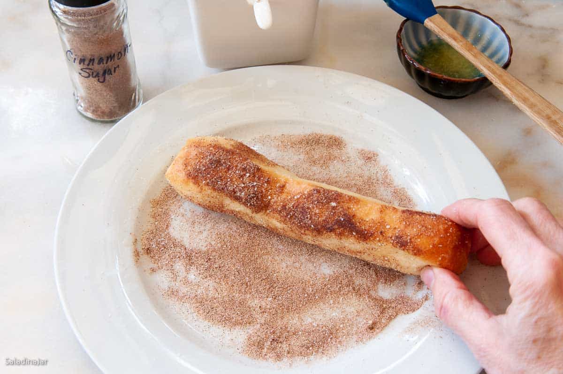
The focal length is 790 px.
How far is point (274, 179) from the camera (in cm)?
44.7
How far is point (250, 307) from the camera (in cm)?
43.0
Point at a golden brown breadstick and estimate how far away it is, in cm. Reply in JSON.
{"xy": [315, 209], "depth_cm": 43.4}
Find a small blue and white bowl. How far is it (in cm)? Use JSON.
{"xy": [471, 32], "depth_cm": 55.2}
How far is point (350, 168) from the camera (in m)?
0.49
